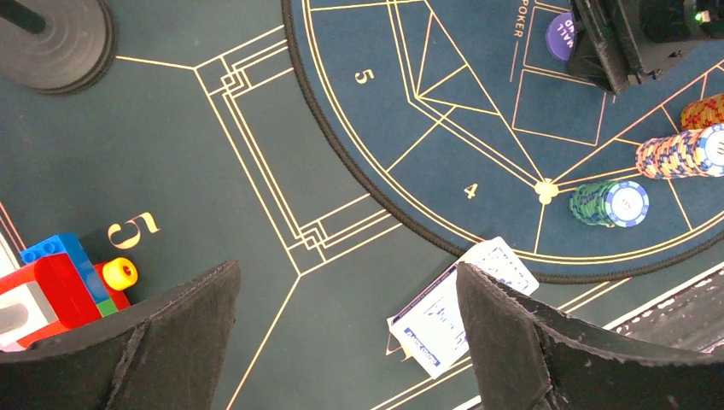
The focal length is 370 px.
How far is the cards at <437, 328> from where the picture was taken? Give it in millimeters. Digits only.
339

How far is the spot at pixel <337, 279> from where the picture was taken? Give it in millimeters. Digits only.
352

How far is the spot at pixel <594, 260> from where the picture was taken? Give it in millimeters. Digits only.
366

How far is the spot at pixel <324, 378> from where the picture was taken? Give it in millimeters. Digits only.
354

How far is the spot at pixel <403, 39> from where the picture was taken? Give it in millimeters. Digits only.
348

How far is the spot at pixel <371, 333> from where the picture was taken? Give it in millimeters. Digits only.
356

